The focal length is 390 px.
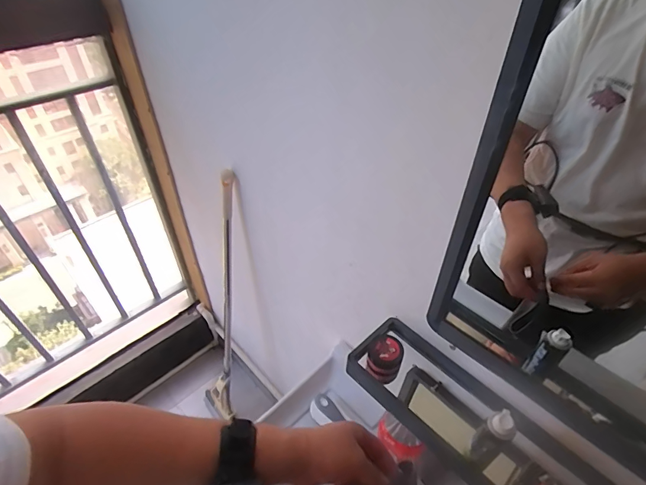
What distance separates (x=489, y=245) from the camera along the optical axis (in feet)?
3.504

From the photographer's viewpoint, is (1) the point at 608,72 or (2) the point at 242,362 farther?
(2) the point at 242,362

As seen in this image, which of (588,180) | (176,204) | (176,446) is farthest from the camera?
(176,204)

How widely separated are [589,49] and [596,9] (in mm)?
75

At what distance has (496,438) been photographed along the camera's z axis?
1.563 ft

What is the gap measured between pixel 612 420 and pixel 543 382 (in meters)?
0.096

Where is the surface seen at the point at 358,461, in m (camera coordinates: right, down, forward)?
(0.040, 0.245, 0.437)

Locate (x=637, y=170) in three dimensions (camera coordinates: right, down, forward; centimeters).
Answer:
(59.2, -13.5, 73.4)

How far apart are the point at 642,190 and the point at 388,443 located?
66.4 cm

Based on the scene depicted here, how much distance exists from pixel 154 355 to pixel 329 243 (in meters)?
0.890

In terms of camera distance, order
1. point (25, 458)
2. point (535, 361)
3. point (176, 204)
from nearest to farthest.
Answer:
point (25, 458) → point (535, 361) → point (176, 204)

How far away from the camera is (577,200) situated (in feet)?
2.590

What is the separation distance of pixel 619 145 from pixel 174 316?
1.627 metres

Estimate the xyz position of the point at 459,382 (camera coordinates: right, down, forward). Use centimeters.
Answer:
(23.4, 24.1, 66.8)

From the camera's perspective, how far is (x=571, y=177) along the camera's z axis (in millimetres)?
794

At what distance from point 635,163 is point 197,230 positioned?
1.375 m

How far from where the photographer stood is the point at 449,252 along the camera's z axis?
19.83 inches

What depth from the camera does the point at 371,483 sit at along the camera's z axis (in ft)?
1.492

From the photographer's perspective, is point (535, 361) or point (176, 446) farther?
point (535, 361)

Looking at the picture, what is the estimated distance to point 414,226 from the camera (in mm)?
1356

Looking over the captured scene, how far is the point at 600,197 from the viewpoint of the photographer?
770 millimetres

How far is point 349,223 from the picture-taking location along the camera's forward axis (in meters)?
1.392

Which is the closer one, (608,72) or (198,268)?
(608,72)
